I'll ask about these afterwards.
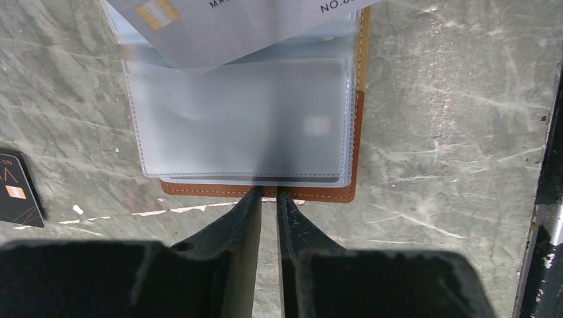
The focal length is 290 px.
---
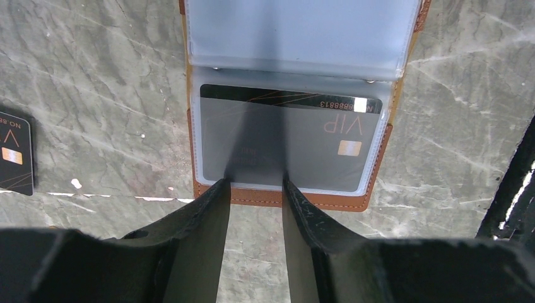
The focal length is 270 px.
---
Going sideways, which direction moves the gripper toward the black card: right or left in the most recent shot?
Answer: left
